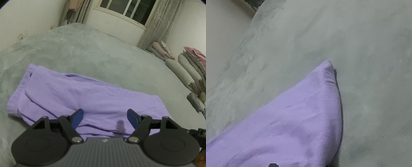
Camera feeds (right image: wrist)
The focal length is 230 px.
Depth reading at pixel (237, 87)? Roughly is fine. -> Measured from the camera, pixel (237, 87) is 51 cm away.
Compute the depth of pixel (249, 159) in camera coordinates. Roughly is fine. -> Pixel (249, 159) has a depth from the camera of 20 cm.
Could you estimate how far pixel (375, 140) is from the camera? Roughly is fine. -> Relative to the camera, pixel (375, 140) sits at a depth of 15 cm.
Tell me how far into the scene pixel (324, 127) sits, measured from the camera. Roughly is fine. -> Along the camera's viewing axis, pixel (324, 127) is 17 cm out.
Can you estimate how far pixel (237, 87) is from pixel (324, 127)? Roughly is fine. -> As the crow flies, pixel (324, 127) to pixel (237, 87) is 38 cm.
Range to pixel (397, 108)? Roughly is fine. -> Pixel (397, 108) sits 15 cm from the camera.
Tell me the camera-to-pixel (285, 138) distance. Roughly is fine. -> In this image, the depth of pixel (285, 138) is roughly 19 cm.
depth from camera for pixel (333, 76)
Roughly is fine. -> The distance from the camera to pixel (333, 76) is 23 cm.
